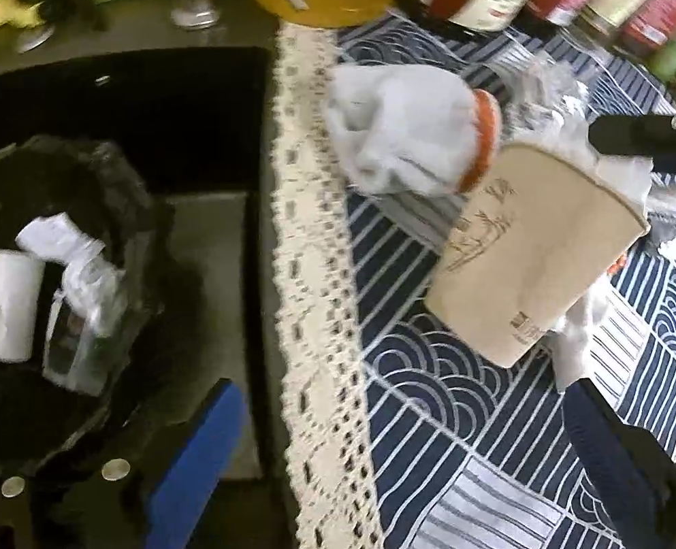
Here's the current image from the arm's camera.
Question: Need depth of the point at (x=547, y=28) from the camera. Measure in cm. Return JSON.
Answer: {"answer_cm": 29.7}

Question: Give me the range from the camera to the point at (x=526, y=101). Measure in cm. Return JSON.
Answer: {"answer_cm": 22.7}

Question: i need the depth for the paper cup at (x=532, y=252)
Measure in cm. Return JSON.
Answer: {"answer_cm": 15.9}

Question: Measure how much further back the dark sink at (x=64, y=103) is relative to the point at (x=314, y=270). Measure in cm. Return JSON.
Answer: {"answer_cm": 5.0}

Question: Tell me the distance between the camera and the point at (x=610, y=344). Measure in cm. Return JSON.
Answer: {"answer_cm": 22.9}

